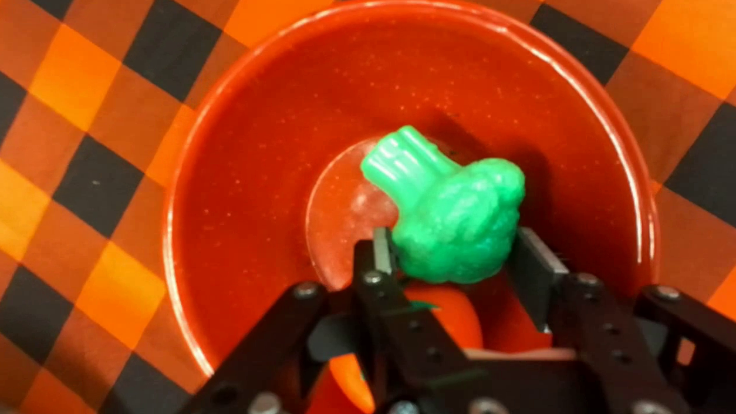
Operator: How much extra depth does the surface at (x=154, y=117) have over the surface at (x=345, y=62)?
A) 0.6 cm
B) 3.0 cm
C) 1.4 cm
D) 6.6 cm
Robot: D
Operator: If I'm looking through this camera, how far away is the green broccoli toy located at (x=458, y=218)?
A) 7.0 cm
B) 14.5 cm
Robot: B
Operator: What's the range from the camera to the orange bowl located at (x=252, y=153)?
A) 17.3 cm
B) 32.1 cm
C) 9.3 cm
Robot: A
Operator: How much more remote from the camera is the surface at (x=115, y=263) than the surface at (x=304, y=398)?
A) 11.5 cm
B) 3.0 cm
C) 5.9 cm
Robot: A
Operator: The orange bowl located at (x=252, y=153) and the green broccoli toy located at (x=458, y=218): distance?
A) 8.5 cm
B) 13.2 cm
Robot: A
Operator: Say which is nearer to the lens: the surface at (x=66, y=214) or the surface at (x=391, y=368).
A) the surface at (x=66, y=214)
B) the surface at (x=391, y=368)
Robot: B
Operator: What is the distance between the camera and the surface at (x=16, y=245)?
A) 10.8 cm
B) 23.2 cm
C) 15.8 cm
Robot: B
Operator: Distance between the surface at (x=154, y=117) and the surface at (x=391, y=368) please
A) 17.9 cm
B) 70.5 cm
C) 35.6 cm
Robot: A
